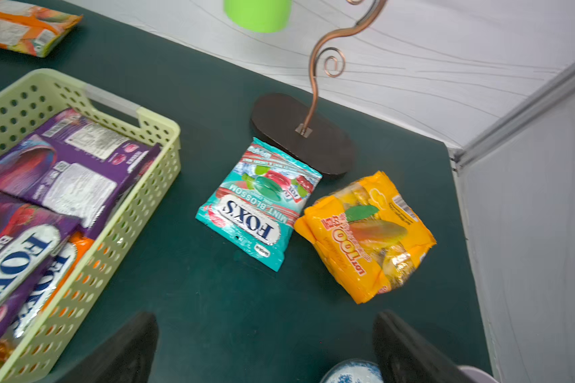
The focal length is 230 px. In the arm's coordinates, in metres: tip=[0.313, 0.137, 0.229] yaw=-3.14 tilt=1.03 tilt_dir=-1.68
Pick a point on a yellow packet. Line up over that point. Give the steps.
Yellow packet: pixel (367, 237)
Going straight down, the gripper lands at: (229, 338)
Error right in the image ≈ 0.181 m
Error up in the image ≈ 0.118 m
Image right, in the arm's axes = (cos(yaw), sin(yaw)) = (cos(-3.14), sin(-3.14)) = (-1.000, -0.002)
Image up, in the arm's axes = (-sin(yaw), cos(yaw)) = (0.002, -1.000)
Move = error right × image right + error up × image up = 0.181 × (-1.000, -0.002) + 0.118 × (0.002, -1.000) = (-0.181, -0.118) m
New position = tip + move = (0.313, 0.137) + (-0.181, -0.118) = (0.132, 0.019) m
Distance to move = √((-0.181)² + (-0.118)²) = 0.216 m
Lined up before the move (within 0.02 m)? 0.216 ≥ 0.02, so no
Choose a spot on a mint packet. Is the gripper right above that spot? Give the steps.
Mint packet: pixel (259, 205)
Going straight down, the gripper lands at: (229, 338)
Error right in the image ≈ 0.029 m
Error up in the image ≈ 0.164 m
Image right, in the arm's axes = (cos(yaw), sin(yaw)) = (cos(-3.14), sin(-3.14)) = (-1.000, -0.002)
Image up, in the arm's axes = (-sin(yaw), cos(yaw)) = (0.002, -1.000)
Move = error right × image right + error up × image up = 0.029 × (-1.000, -0.002) + 0.164 × (0.002, -1.000) = (-0.029, -0.164) m
New position = tip + move = (0.313, 0.137) + (-0.029, -0.164) = (0.284, -0.027) m
Distance to move = √((-0.029)² + (-0.164)²) = 0.167 m
Lined up (within 0.02 m)? 0.167 ≥ 0.02, so no
